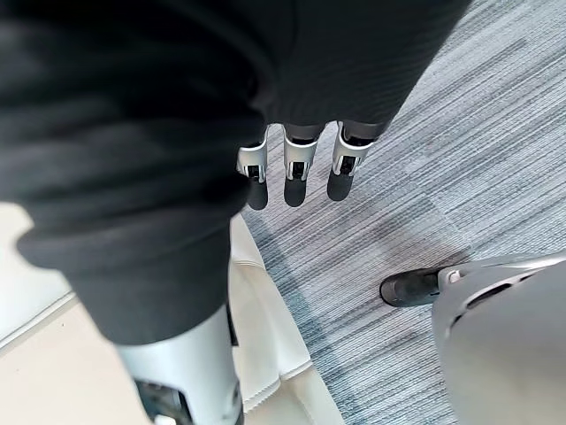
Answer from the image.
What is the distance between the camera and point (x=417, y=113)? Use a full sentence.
The depth at point (x=417, y=113) is 58.0 cm.
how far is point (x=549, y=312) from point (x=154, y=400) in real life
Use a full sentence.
Measured in 3D, the distance from point (x=154, y=400) to point (x=549, y=312) is 19.6 cm.
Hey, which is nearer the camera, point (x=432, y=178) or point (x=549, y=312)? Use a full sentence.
The nearer to the camera, of point (x=432, y=178) and point (x=549, y=312), is point (x=549, y=312).
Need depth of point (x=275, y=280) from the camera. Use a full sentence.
Point (x=275, y=280) lies at roughly 60.5 cm from the camera.
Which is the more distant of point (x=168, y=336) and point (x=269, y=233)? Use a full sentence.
In terms of distance to the camera, between point (x=168, y=336) and point (x=269, y=233) the larger belongs to point (x=269, y=233).
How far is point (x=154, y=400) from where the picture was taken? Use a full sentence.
Point (x=154, y=400) appears at a camera distance of 6.6 cm.
